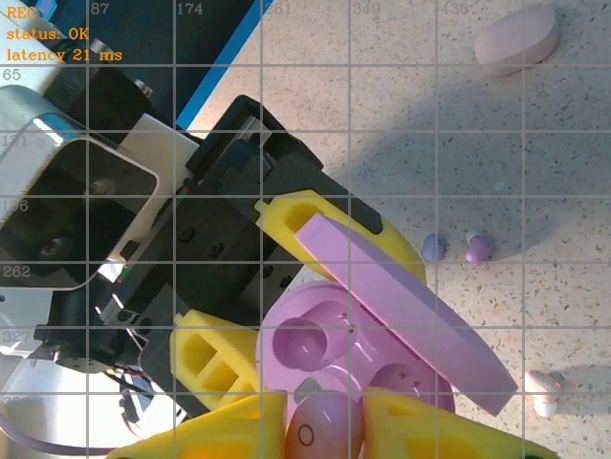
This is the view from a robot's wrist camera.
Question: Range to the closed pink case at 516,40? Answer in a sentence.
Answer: From where the picture was taken, the closed pink case at 516,40 is about 13.1 inches away.

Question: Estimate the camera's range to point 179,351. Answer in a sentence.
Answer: In this image, the depth of point 179,351 is roughly 5.4 inches.

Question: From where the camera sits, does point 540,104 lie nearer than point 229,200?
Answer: no

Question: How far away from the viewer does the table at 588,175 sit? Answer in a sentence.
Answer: The table at 588,175 is at a depth of 11.5 inches.

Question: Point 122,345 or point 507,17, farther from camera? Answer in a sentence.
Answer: Looking at point 122,345 and point 507,17, the one further back is point 122,345.

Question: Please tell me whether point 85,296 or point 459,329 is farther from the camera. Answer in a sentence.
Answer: Comparing point 459,329 and point 85,296, the more distant object is point 85,296.

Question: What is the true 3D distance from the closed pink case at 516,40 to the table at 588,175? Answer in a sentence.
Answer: Going straight from the closed pink case at 516,40 to the table at 588,175 covers 4.7 inches.

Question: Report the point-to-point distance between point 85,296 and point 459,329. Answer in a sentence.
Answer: As the crow flies, point 85,296 to point 459,329 is 15.7 inches.

